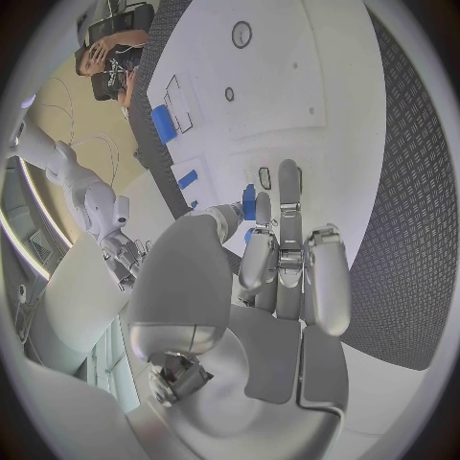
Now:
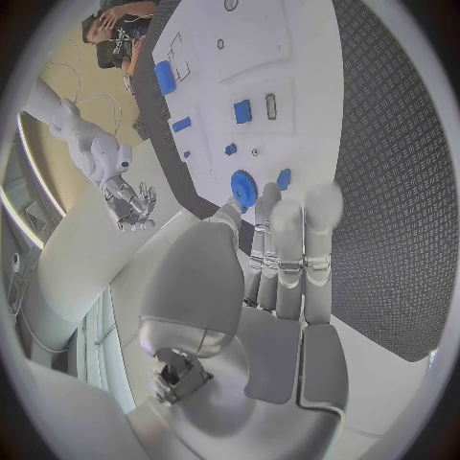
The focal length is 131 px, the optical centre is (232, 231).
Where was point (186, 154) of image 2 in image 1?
[193, 204]
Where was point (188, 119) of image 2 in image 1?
[194, 172]
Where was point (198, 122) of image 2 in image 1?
[206, 177]
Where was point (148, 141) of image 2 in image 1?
[149, 173]
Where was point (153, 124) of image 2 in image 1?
[155, 165]
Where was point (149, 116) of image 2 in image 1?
[149, 156]
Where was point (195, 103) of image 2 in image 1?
[201, 156]
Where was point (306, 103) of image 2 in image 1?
[337, 182]
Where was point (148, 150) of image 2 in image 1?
[150, 181]
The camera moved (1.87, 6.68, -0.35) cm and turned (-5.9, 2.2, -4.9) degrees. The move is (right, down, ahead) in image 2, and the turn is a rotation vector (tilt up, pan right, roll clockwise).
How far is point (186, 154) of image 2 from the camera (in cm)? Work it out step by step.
In image 1: (193, 204)
Lens distortion: too large to triangulate
Depth by eye ≈ 28.9 cm
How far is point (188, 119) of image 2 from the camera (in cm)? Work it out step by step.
In image 1: (194, 172)
Lens distortion: too large to triangulate
Depth by eye ≈ 21.5 cm
